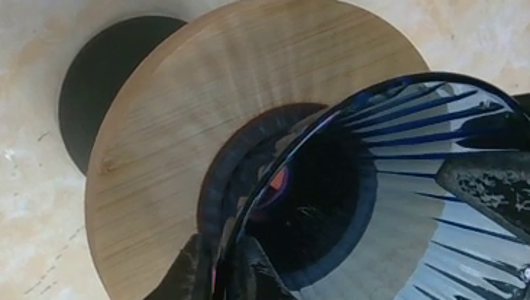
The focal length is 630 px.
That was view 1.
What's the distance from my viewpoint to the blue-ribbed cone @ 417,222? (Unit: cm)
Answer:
About 18.8 centimeters.
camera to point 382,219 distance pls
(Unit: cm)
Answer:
About 19.3 centimeters.
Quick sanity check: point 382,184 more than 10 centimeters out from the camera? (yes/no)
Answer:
Yes.
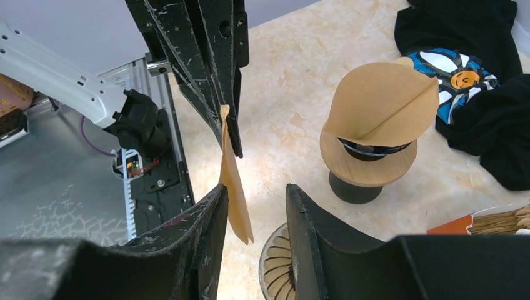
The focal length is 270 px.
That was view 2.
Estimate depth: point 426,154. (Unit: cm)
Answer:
About 47.1 centimeters.
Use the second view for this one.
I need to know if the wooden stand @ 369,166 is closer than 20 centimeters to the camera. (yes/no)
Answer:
No.
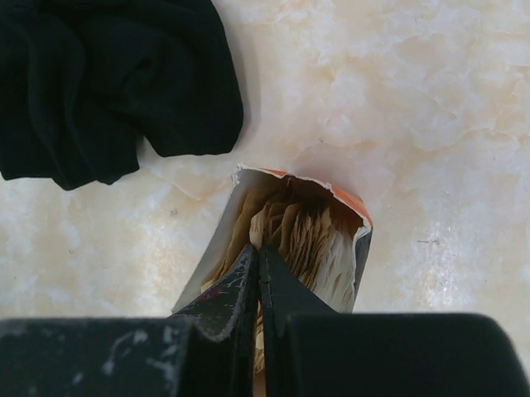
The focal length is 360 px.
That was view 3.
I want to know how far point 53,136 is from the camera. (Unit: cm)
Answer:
About 22.1 centimeters.
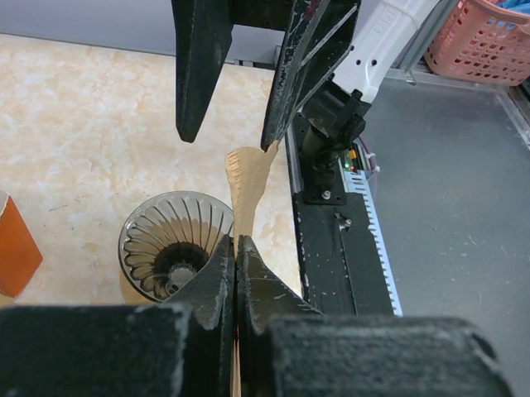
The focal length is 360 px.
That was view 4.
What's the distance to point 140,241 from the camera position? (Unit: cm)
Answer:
About 31.4 centimeters.
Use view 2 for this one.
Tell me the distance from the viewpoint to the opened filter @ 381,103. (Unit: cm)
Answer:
About 31.0 centimeters.
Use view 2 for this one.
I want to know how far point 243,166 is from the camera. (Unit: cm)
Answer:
About 52.9 centimeters.
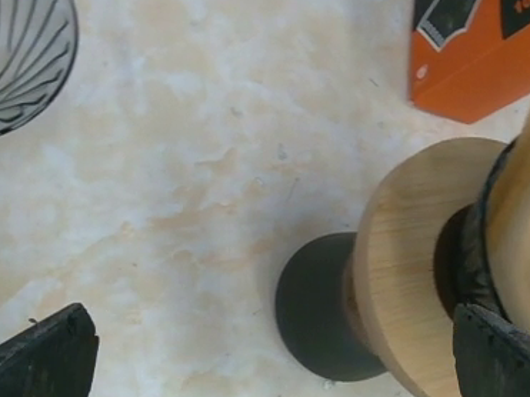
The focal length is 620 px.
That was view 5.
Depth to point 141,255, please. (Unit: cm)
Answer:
About 35.1 centimeters.
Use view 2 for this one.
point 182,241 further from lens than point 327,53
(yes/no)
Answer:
No.
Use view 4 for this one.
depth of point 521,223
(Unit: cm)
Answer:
About 63.9 centimeters.
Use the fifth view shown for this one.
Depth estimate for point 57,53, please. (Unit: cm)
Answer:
About 28.5 centimeters.
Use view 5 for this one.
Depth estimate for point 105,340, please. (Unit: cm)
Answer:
About 33.2 centimeters.
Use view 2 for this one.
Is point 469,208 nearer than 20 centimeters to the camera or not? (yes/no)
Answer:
No.
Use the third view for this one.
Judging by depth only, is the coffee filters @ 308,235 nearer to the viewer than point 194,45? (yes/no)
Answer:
Yes.
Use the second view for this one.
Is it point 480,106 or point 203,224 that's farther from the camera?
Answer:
Point 480,106.
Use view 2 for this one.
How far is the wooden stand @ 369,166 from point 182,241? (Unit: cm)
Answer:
About 29.9 centimeters.
